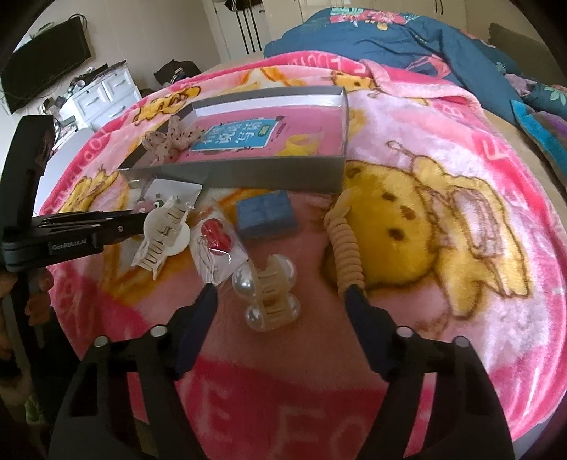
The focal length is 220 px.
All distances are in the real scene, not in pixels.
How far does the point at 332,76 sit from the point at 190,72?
2070 mm

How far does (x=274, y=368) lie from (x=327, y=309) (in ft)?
0.163

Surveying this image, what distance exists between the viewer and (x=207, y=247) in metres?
0.153

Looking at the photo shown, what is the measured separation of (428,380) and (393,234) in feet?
0.362

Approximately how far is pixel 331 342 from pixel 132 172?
29.8 cm

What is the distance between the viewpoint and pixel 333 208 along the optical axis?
16.6 cm

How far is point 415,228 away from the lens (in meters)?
0.149

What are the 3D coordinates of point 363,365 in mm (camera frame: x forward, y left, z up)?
(103, -48, -78)

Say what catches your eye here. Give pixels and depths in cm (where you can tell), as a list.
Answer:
- tan coil hair tie [345, 243]
- blue box [268, 218]: 15.6 cm

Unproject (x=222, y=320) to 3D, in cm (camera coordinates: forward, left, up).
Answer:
(13.4, 4.0, -5.9)

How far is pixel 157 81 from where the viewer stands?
155.7cm

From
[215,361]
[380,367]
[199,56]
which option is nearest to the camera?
[380,367]

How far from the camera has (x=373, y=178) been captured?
0.642ft

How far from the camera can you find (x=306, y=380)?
0.342ft

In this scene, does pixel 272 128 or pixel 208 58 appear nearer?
pixel 272 128

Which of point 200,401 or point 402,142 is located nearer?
point 200,401

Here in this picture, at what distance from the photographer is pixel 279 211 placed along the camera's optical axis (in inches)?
6.21

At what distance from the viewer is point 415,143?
0.217 meters
